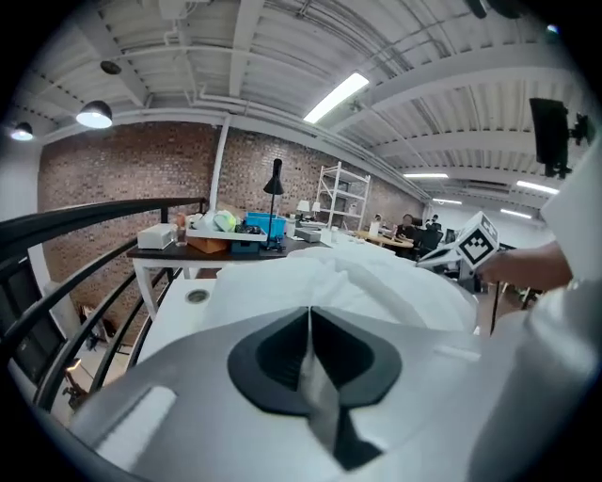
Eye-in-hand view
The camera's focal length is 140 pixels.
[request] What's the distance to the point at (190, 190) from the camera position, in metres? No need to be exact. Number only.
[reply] 2.09
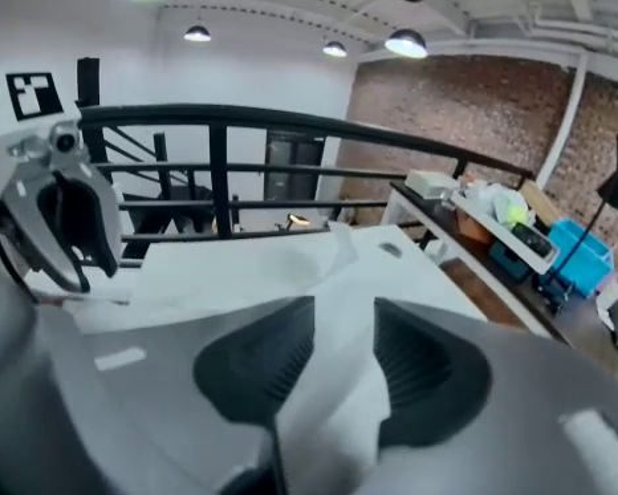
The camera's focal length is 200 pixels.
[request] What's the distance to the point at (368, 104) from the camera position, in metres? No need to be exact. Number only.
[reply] 4.26
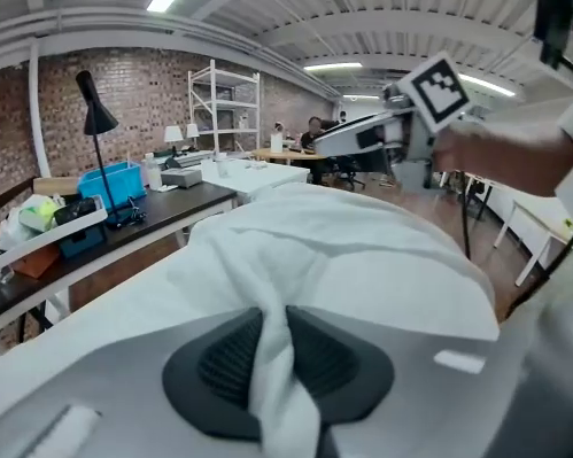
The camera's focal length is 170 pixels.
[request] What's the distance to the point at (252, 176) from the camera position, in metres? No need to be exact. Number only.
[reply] 0.94
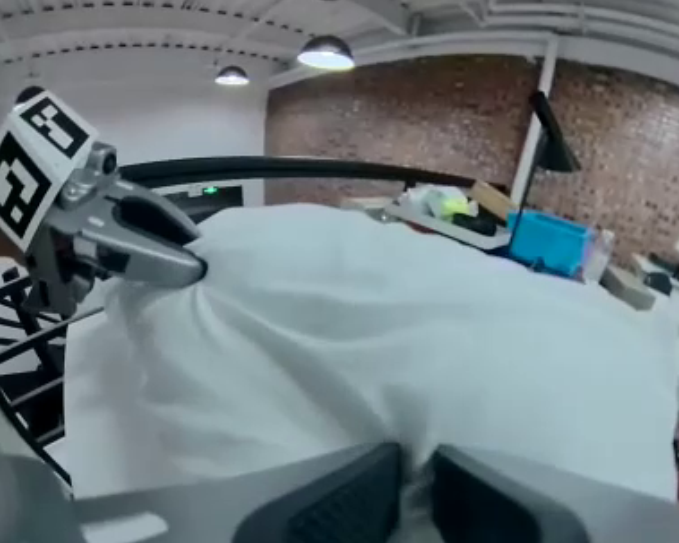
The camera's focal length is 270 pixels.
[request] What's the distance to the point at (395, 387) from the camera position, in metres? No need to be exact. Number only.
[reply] 0.11
